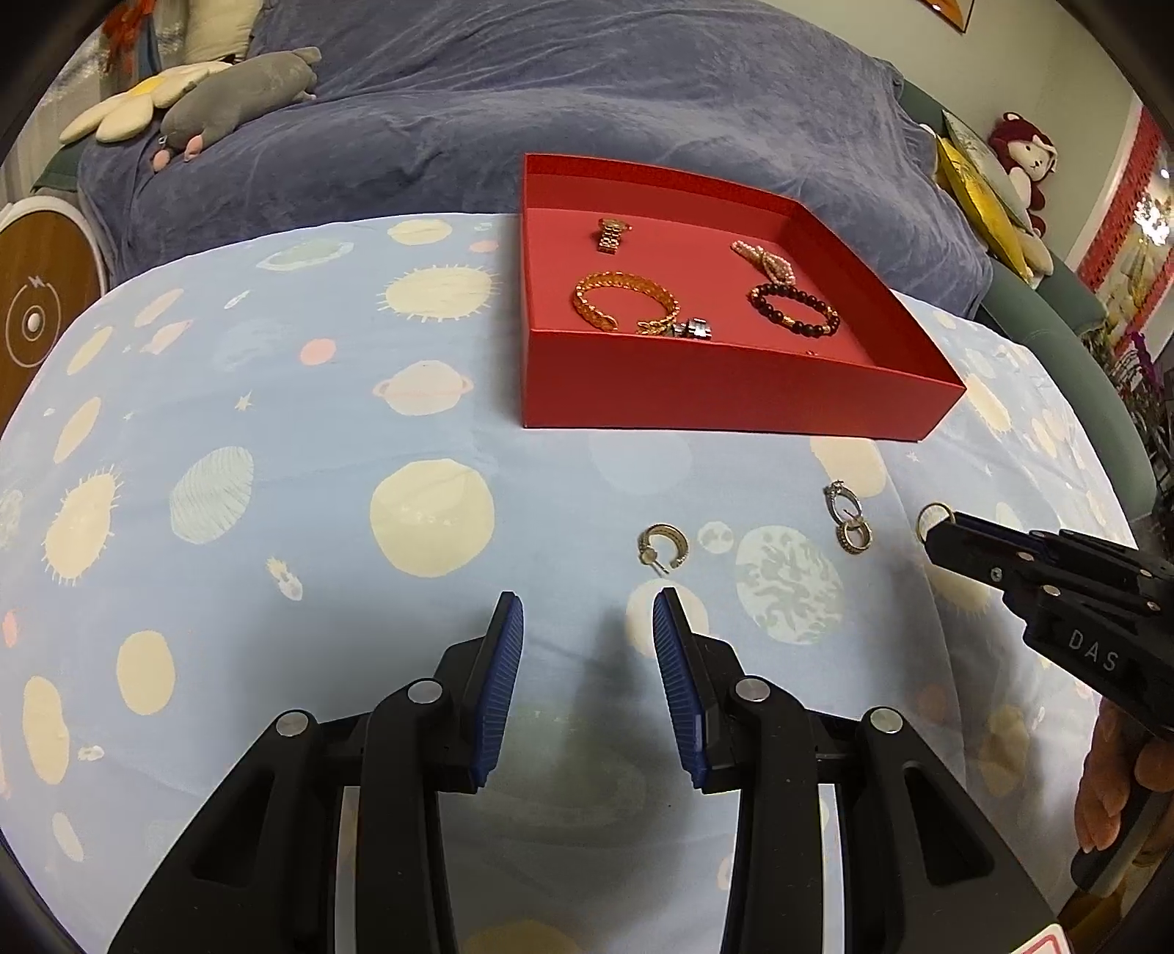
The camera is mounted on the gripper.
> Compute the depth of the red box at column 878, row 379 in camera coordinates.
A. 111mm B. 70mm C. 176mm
C
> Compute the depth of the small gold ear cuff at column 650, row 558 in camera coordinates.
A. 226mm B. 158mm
B
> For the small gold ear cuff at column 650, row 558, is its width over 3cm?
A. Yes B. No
B
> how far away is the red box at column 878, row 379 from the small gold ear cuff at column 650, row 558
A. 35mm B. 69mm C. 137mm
C
